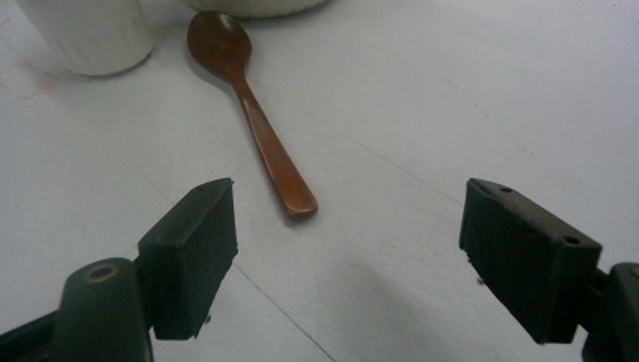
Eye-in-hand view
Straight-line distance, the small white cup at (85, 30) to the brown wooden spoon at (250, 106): 0.11 metres.
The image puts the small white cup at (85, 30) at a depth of 0.19 metres.
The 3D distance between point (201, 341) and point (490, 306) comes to 0.12 metres.
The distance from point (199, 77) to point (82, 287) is 0.19 metres.
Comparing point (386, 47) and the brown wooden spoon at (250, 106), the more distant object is point (386, 47).
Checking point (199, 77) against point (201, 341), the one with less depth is point (201, 341).
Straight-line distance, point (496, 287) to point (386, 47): 0.20 metres.
